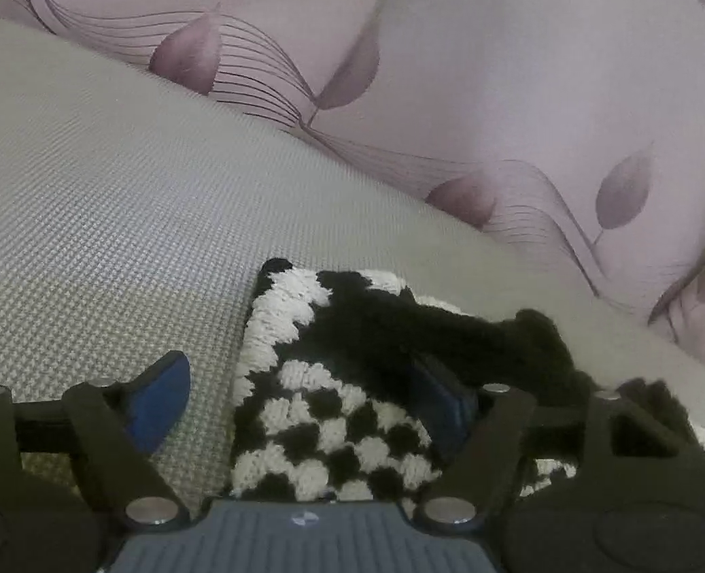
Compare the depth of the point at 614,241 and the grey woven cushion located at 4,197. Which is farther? the point at 614,241
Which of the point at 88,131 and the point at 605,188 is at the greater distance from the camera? the point at 605,188
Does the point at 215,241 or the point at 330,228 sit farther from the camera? the point at 330,228
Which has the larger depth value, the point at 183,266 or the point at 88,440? the point at 183,266
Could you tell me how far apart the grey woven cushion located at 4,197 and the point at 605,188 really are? 45.3 cm
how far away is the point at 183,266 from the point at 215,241 2.9 cm
